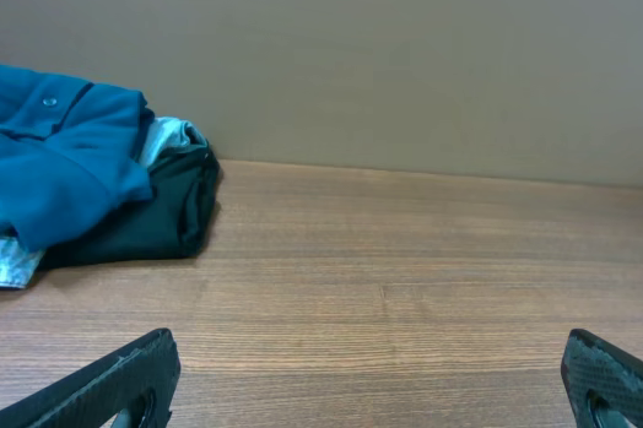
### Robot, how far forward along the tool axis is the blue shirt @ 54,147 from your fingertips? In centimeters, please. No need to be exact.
29 centimeters from the fingertips.

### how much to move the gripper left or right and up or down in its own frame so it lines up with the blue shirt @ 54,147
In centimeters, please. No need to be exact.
It's 30 centimeters left and 4 centimeters down.

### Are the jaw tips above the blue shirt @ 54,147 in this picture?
No.

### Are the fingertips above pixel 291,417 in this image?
Yes.

